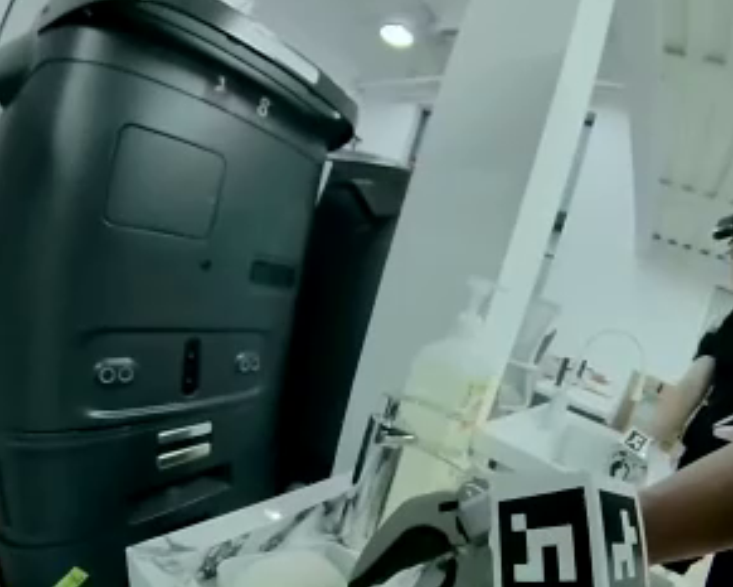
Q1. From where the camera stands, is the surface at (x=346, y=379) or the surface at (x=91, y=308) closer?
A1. surface at (x=91, y=308)

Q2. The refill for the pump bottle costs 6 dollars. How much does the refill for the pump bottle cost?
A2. The refill costs 6 dollars.

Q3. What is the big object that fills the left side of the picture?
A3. A large dark wheelie bin

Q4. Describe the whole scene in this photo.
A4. The view is tilted and shows a room with pale walls, with large dark bins on the left and a marbled white surface with a metal tap at the bottom. A pump bottle of pale yellow liquid stands behind the tap. On the right are a person in dark clothing, an arm, and black and white square markers near the gripper.

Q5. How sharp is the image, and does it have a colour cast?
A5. The image is rather soft and hazy, with a greenish tint.

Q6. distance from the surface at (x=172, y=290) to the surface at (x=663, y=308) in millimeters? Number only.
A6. 5630

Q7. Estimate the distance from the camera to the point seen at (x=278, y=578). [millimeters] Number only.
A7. 261

